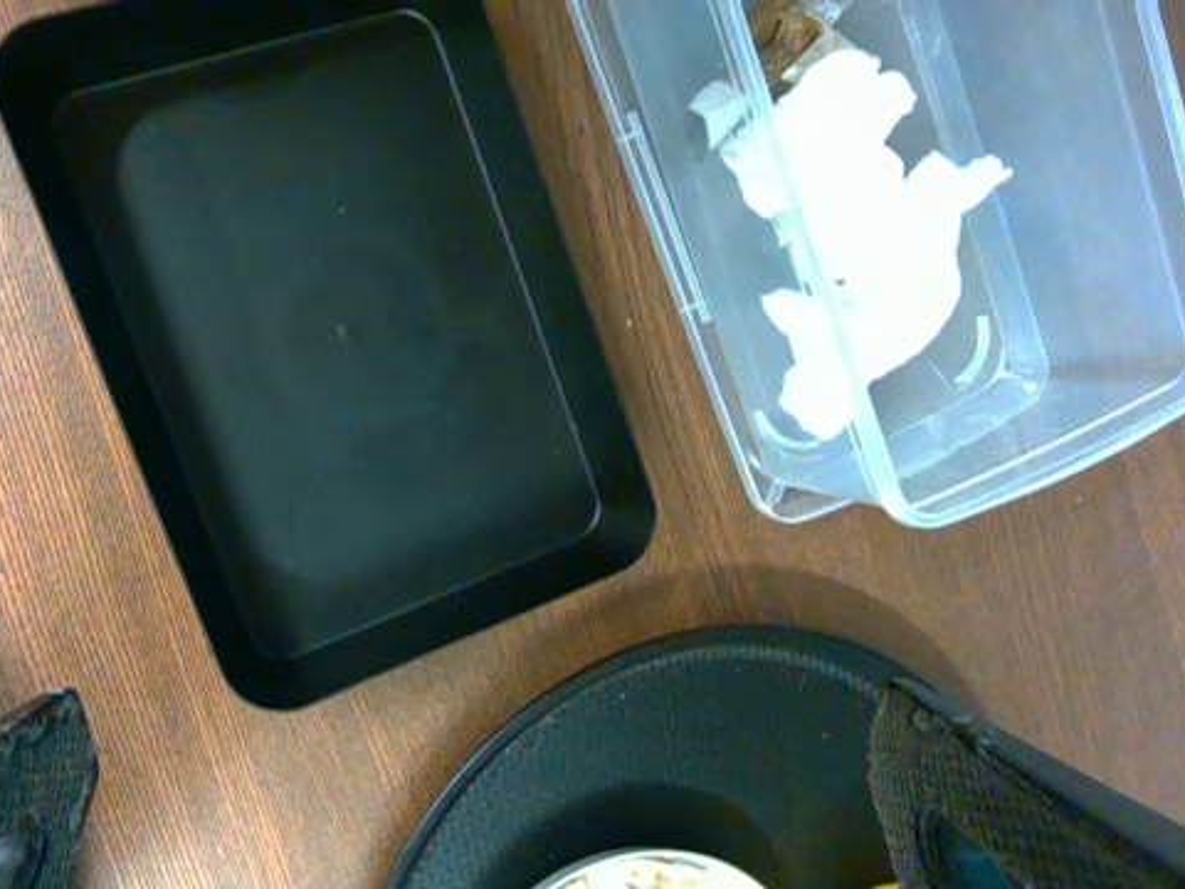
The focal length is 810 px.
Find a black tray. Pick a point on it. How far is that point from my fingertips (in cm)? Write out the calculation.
Where the fingertips would meet: at (480, 729), depth ~ 9.5 cm
Black tray: at (275, 146), depth ~ 33.9 cm
Ahead = object depth - fingertip depth = 33.9 - 9.5 = 24.4 cm
Right of the fingertips ~ -8.9 cm
Down from the fingertips ~ -16.0 cm
Distance = sqrt(ahead**2 + right**2 + down**2) = sqrt(24.4**2 + (-8.9)**2 + (-16.0)**2) = 30.5 cm
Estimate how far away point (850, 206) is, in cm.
37.2
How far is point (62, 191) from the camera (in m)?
0.317
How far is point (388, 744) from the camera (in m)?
0.356
